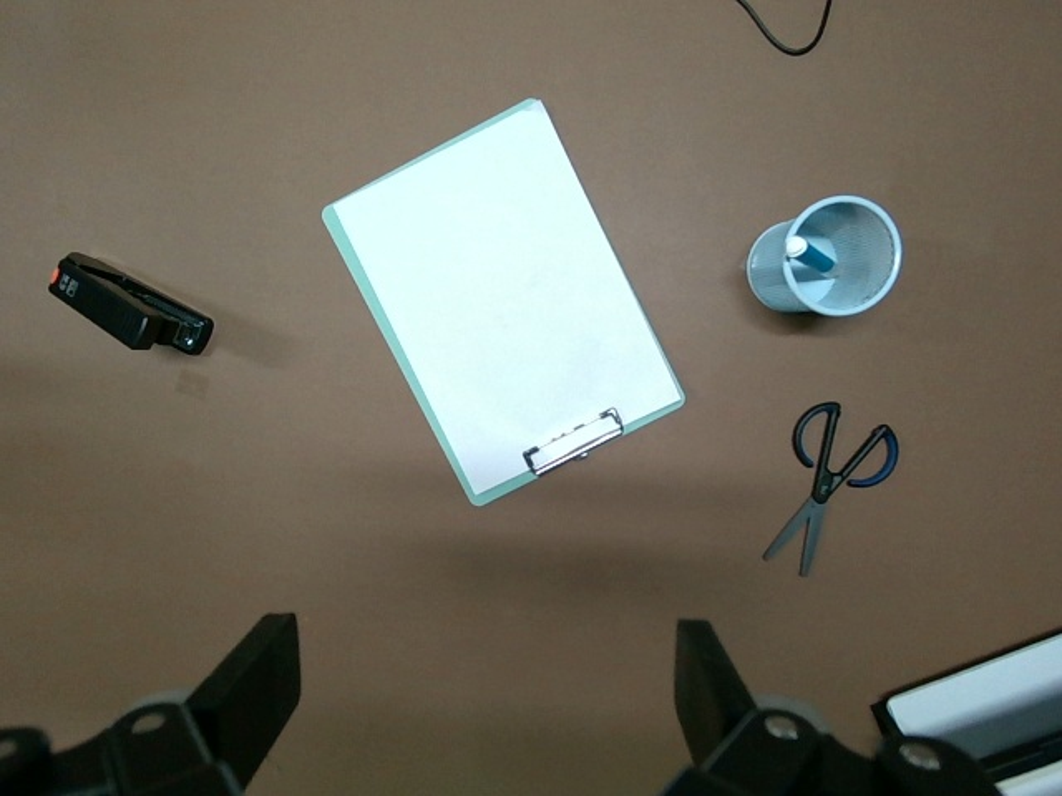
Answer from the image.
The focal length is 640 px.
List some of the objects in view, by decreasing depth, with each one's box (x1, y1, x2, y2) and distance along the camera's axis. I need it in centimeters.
1. clipboard: [322, 100, 684, 506], 58.2 cm
2. mesh pen cup: [747, 196, 903, 317], 54.9 cm
3. black stapler: [48, 252, 214, 355], 51.2 cm
4. blue marker: [785, 235, 836, 274], 46.5 cm

